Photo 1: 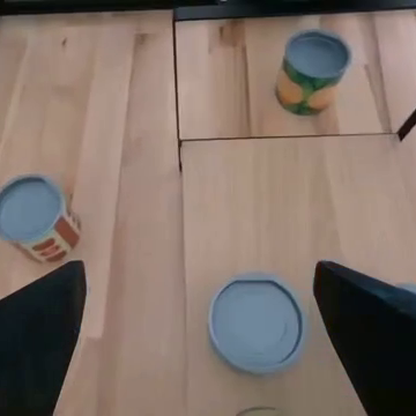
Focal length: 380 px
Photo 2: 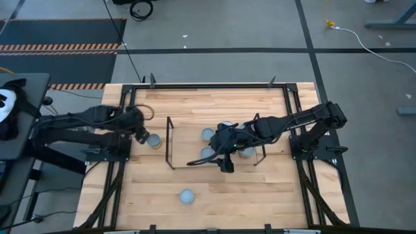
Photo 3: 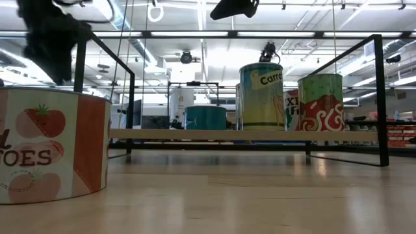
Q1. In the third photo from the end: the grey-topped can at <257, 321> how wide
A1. Around 6 cm.

